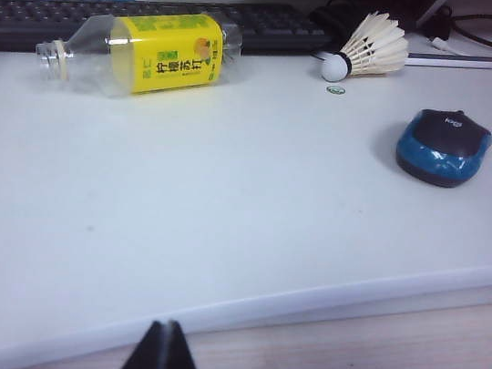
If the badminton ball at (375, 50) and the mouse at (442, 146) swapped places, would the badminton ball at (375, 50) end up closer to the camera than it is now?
yes
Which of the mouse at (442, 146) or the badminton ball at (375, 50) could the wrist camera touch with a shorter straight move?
the mouse
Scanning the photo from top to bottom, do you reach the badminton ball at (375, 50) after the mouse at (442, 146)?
no
